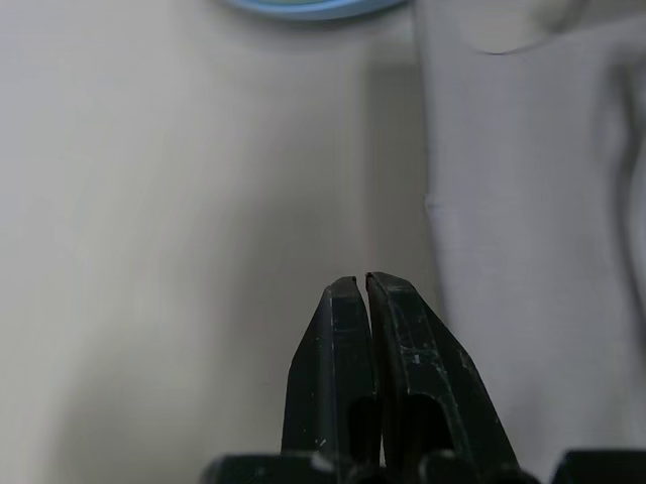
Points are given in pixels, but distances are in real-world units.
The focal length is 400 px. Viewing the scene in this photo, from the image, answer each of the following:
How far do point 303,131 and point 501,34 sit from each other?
0.087m

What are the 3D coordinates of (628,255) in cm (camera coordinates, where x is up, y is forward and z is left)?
(-0.3, 11.2, -8.7)

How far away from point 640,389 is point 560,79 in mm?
98

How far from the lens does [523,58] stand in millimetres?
141

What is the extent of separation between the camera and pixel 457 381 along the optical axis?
0.206 feet

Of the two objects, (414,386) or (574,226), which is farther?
(574,226)

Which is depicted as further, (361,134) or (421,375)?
(361,134)

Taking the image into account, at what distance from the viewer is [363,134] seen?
6.60 inches

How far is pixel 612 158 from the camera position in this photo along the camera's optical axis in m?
0.118

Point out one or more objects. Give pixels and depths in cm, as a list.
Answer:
- grey case wall [525, 203]: 13.2 cm

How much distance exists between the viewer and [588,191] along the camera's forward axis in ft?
0.396

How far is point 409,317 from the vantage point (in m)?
0.073

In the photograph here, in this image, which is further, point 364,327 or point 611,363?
point 611,363

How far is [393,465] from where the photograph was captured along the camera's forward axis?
0.067 m

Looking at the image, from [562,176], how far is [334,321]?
0.098m

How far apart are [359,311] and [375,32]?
14.0 centimetres

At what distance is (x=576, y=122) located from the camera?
0.413ft

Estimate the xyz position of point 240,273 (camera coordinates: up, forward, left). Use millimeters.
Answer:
(-13, 181, 37)
